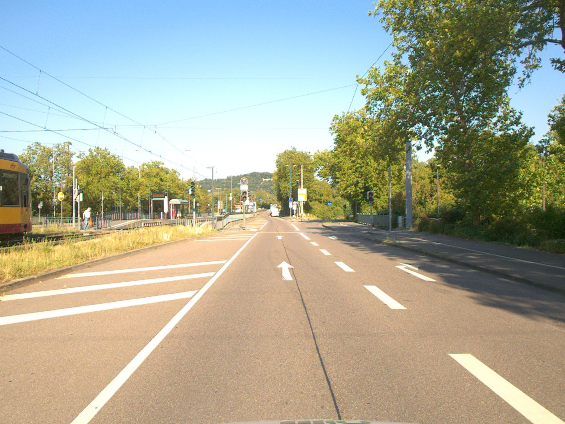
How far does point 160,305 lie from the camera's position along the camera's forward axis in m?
9.28

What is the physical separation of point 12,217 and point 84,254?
29.9 ft

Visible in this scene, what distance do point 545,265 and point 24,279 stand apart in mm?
12366

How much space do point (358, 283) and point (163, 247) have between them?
40.0ft

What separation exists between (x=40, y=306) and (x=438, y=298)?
668 cm

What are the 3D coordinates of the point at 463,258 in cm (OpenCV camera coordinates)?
(552, 136, 1727)

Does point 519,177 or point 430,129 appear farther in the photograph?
point 430,129

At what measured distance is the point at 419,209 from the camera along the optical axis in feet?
147

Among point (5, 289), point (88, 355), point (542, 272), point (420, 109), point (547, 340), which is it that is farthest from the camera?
point (420, 109)

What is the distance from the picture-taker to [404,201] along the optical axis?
45598mm

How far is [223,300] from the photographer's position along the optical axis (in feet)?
32.0

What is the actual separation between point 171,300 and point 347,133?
228 ft

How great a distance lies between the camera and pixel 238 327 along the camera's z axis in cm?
754

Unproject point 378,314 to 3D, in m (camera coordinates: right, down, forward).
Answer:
(1.45, 1.47, 8.55)

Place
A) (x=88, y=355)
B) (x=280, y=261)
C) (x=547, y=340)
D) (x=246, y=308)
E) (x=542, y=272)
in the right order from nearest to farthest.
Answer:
1. (x=88, y=355)
2. (x=547, y=340)
3. (x=246, y=308)
4. (x=542, y=272)
5. (x=280, y=261)

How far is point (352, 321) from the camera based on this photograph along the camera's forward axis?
26.4 ft

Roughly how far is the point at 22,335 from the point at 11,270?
4.91 m

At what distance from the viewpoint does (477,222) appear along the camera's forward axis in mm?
28361

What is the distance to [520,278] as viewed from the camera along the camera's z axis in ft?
43.1

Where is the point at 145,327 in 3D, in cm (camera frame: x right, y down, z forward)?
(-180, 144, 755)

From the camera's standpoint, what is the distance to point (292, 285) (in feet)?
38.6

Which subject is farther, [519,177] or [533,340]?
[519,177]

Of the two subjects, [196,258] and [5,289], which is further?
[196,258]
